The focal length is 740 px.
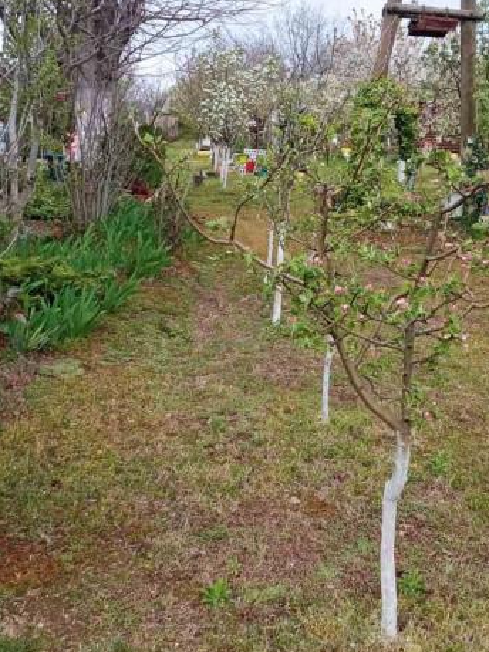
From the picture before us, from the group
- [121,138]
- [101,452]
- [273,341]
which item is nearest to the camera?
[101,452]

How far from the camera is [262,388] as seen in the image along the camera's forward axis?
5.73m

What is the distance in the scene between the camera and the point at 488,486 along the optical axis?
4.32 metres

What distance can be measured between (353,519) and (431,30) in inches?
245

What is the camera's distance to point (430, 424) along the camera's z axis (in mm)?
5236

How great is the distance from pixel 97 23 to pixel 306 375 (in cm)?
655

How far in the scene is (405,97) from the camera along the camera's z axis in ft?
11.0

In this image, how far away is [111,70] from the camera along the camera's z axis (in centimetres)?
1018

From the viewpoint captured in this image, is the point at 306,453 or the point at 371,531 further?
the point at 306,453

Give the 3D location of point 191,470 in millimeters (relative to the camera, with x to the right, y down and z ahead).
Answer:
(-308, 839, 4288)

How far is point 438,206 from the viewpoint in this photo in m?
2.87

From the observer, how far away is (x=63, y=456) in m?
4.33

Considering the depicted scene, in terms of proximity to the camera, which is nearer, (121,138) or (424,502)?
(424,502)

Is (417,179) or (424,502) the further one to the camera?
(424,502)

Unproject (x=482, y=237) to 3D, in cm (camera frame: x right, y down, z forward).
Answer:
(86, -32, 266)

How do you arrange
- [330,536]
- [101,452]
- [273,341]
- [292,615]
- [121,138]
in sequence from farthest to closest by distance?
1. [121,138]
2. [273,341]
3. [101,452]
4. [330,536]
5. [292,615]

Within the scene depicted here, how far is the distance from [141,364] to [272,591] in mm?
3162

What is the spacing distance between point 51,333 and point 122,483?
7.32ft

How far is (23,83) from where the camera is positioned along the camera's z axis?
6.23 meters

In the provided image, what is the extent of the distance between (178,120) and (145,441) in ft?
38.5

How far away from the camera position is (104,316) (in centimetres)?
697

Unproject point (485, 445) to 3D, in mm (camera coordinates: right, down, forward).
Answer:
(1584, 784, 4869)

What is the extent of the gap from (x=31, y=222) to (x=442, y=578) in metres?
7.46
